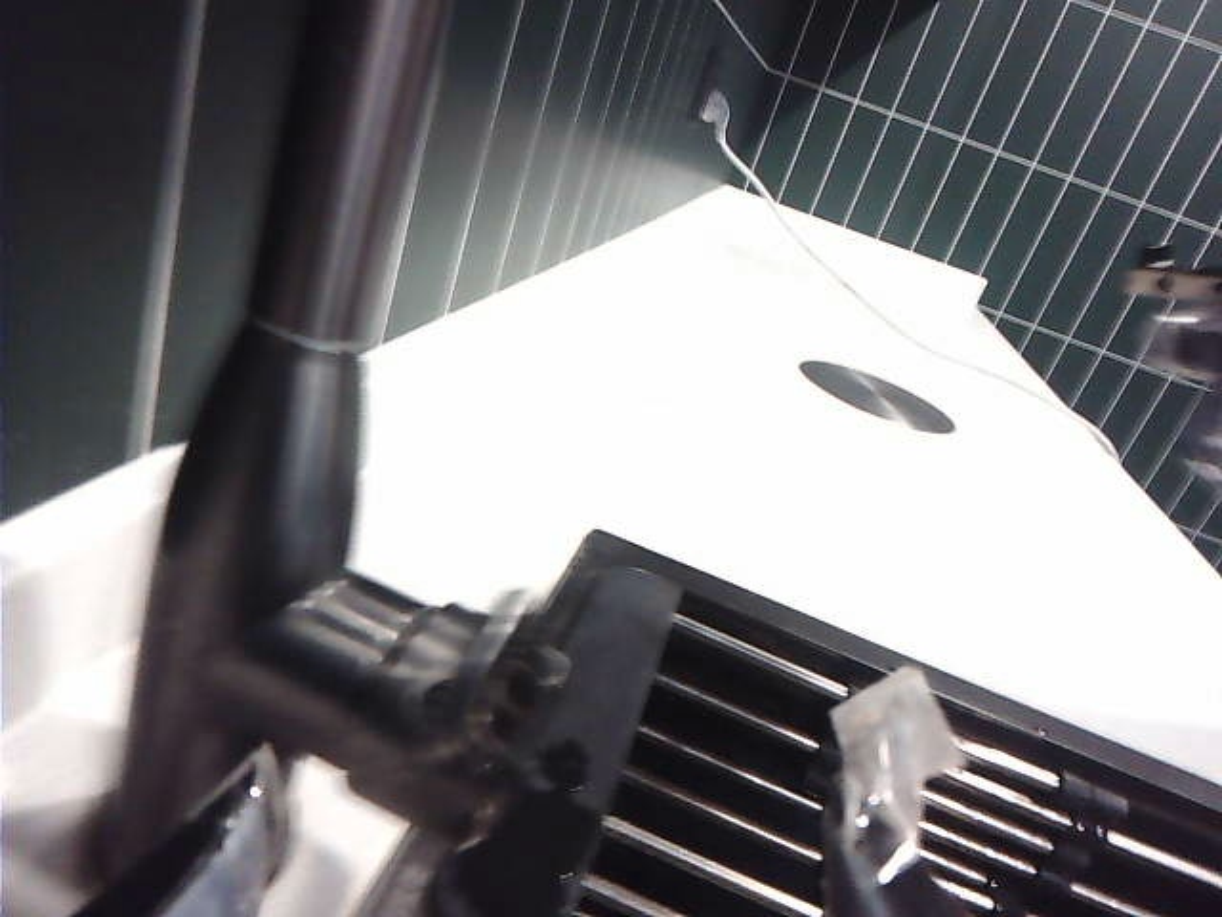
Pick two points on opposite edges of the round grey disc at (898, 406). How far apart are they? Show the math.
Physical size: about 16.4 cm
Endpoints: (800, 365), (953, 429)
Size in pixels = sqrt((953 - 800)^2 + (429 - 365)^2) = 166 px
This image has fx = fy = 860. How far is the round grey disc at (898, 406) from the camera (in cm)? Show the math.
Distance = focal length * physical size / size in pixels = 860 * 16.4 / 166 = 85.0 cm
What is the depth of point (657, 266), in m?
1.083
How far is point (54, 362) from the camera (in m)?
0.215
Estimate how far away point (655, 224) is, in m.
1.227
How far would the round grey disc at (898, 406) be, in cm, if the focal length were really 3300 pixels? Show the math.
Distance = focal length * physical size / size in pixels = 3300 * 16.4 / 166 = 326.0 cm
